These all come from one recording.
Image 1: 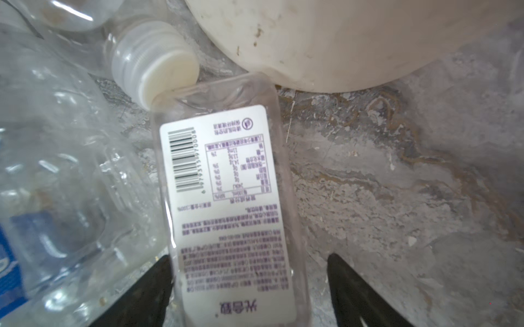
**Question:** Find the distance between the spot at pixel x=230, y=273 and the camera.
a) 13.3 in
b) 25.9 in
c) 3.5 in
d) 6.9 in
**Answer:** c

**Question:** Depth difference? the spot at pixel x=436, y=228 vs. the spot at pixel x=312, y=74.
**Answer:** 0.8 in

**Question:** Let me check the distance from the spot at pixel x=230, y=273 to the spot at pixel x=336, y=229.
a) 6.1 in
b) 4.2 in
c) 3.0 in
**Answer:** c

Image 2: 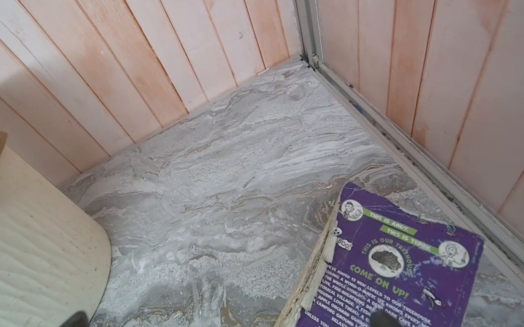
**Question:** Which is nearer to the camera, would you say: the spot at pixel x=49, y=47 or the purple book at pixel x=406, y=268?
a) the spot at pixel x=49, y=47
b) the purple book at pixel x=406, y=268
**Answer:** b

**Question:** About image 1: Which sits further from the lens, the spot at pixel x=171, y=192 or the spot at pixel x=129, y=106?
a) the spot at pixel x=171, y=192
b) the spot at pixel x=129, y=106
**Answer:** b

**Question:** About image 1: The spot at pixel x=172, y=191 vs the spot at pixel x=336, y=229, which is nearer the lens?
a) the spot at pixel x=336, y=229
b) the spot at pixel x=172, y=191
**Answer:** b

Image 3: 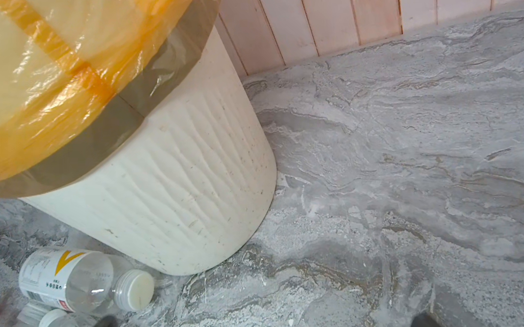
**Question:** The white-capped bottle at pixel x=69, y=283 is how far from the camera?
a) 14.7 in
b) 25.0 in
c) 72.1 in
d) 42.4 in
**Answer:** a

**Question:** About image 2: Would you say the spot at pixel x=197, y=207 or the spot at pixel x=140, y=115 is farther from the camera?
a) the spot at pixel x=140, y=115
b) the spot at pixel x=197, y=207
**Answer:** a

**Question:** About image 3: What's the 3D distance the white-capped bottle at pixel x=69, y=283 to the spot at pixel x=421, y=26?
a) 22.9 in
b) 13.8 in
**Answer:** a

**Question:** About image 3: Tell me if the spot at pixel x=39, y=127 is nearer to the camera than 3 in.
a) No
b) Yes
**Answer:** a

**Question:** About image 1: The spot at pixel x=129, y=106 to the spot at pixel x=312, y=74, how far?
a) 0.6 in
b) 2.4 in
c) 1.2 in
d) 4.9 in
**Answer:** d

